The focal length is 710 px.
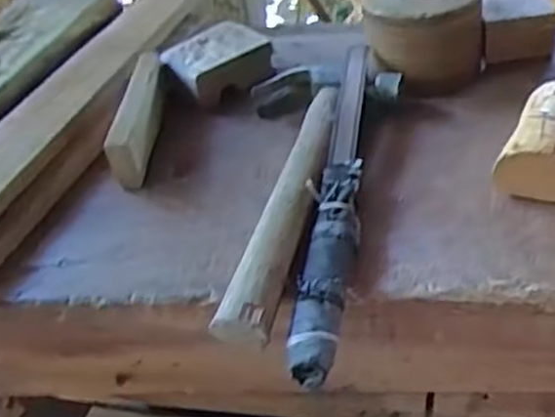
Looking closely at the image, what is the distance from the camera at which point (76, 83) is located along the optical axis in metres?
0.613

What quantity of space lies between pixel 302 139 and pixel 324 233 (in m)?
0.103

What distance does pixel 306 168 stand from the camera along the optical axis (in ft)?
1.612

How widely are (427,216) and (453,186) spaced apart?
0.038 metres

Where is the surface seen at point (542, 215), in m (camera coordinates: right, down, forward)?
(0.173, 0.004, 0.448)

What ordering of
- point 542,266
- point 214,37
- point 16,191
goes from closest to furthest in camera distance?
1. point 542,266
2. point 16,191
3. point 214,37

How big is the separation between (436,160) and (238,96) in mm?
185

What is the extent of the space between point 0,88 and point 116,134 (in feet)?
0.494

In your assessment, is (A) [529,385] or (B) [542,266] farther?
(A) [529,385]

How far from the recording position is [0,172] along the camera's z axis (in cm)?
51.9

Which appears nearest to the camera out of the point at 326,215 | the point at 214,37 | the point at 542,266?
the point at 542,266

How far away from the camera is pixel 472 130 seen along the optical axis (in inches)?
21.42

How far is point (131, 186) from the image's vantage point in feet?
1.751

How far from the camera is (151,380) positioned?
1.710 feet

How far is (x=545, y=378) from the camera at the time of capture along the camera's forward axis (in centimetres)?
46.1

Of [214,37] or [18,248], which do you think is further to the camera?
[214,37]

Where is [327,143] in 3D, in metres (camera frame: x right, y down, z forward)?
(0.036, -0.047, 0.512)

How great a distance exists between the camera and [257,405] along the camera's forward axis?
0.528 metres

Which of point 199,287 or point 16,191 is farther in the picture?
point 16,191

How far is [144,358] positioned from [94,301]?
0.226 ft

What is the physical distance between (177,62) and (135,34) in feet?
0.296

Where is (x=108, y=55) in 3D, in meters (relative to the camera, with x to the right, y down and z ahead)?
(-0.150, -0.137, 0.648)

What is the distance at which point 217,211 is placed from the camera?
1.651 feet
